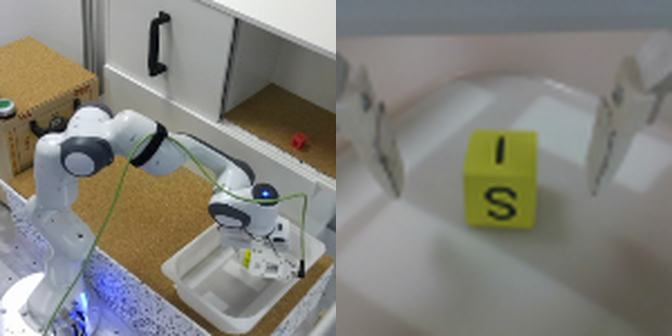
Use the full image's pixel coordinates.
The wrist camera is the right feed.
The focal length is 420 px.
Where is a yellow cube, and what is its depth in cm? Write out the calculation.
Location: (502, 182)
Opposite edges: (500, 129), (500, 225)
Size in pixels = 225 − 129 = 96 px
Actual size ≈ 4.4 cm
Depth = focal length × actual size / size in pixels = 420 × 4.4 / 96 = 19.3 cm
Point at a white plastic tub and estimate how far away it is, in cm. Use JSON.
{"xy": [417, 270], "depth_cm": 18.4}
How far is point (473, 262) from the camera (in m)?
0.187
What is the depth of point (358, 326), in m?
0.166
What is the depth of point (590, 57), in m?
0.285
